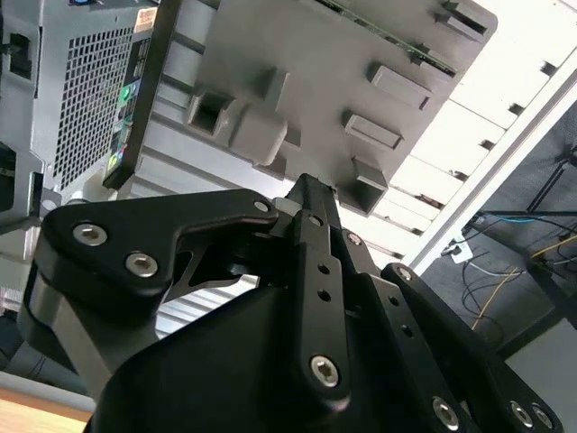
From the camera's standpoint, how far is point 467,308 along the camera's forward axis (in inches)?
62.19

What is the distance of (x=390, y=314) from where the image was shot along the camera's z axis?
90 millimetres

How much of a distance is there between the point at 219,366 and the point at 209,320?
1.1 cm

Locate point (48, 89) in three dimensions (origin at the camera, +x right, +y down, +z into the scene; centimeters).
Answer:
(-12.6, -6.5, 18.6)

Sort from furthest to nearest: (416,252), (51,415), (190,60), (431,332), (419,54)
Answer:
(51,415) > (416,252) > (190,60) > (419,54) > (431,332)

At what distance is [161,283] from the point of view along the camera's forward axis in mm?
73

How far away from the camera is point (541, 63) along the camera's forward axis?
317 millimetres

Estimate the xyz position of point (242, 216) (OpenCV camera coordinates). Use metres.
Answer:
(-0.013, 0.001, 0.107)

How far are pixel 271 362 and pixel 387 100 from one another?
307mm

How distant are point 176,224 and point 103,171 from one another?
0.907ft

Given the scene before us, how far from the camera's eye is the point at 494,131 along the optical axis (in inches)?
13.73

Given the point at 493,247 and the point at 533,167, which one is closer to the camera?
the point at 533,167

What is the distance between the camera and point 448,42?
0.991ft

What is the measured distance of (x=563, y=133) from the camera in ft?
3.823

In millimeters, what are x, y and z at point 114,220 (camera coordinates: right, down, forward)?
(-39, 2, 81)

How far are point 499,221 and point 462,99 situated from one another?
1.172 meters

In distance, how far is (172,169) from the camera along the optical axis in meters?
0.385

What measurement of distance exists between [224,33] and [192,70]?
4.7 centimetres

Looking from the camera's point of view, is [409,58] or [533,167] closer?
[409,58]

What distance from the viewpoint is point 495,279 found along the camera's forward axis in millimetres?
1481

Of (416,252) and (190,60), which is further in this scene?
(416,252)

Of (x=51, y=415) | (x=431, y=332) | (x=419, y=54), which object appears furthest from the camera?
(x=51, y=415)
